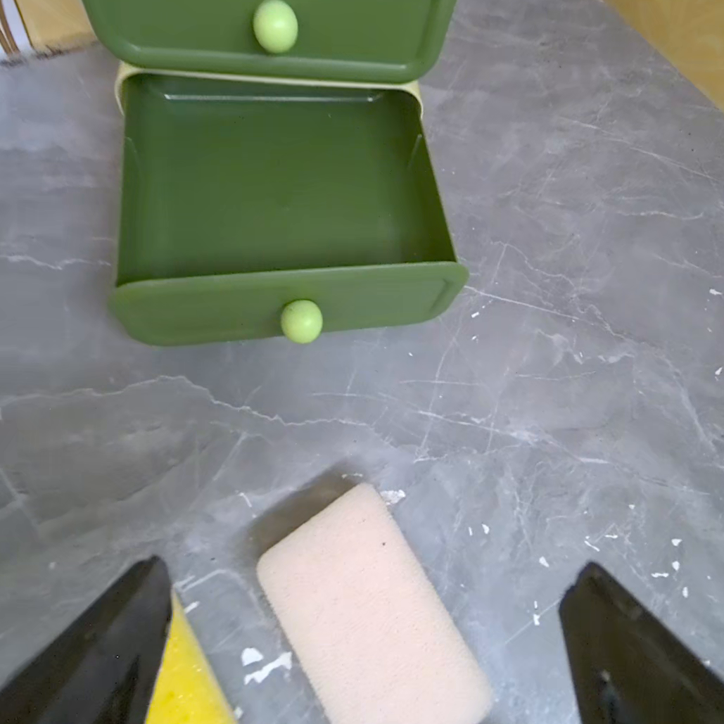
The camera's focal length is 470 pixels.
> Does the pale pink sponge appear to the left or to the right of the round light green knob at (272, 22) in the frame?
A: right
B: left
A
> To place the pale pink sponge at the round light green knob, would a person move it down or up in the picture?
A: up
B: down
A
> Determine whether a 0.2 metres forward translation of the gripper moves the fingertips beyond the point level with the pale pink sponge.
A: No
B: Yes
B
